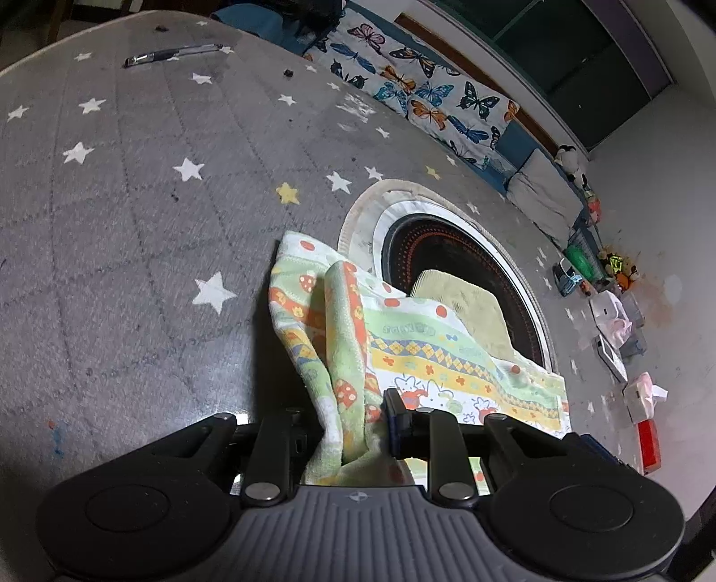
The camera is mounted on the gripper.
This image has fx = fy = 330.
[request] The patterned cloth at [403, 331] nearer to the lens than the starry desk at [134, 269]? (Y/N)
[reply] N
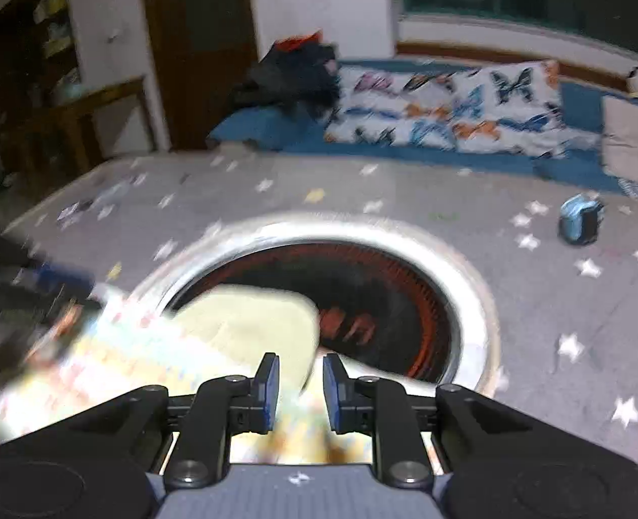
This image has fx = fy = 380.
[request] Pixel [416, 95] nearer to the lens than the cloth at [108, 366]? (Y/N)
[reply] N
